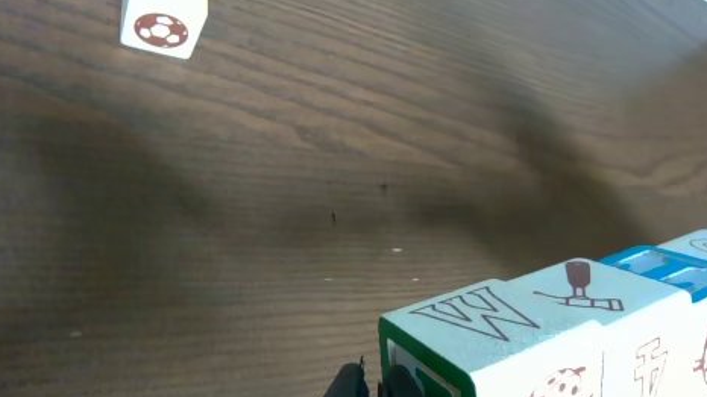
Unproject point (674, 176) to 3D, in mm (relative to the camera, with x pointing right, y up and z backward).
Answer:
(305, 21, -452)

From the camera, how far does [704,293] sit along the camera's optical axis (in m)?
0.106

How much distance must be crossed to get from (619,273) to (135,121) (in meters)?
0.183

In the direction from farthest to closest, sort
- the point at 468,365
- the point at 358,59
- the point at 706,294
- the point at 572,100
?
the point at 572,100, the point at 358,59, the point at 706,294, the point at 468,365

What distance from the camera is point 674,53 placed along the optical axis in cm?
57.2

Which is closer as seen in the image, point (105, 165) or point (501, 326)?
point (501, 326)

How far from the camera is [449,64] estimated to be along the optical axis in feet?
1.082

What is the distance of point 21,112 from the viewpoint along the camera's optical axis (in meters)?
0.184

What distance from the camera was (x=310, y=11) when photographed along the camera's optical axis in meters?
0.281

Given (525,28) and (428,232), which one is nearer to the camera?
(428,232)

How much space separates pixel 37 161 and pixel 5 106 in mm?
23

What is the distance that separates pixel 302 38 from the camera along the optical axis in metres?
0.269

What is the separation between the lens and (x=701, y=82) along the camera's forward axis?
590mm

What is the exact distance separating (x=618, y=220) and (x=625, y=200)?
0.029m

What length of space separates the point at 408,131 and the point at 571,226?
14.1 cm

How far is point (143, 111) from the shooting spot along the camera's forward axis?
0.682 feet

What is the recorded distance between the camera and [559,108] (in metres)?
0.383

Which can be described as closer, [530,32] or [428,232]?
[428,232]

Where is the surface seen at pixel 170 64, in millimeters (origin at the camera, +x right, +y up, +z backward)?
(-80, 59, -223)

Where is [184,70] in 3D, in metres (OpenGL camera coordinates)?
(-0.075, 0.057, -0.225)

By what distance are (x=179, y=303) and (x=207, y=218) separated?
1.43 inches

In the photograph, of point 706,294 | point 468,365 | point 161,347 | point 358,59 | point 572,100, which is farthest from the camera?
point 572,100

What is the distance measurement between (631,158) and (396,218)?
27.8 cm
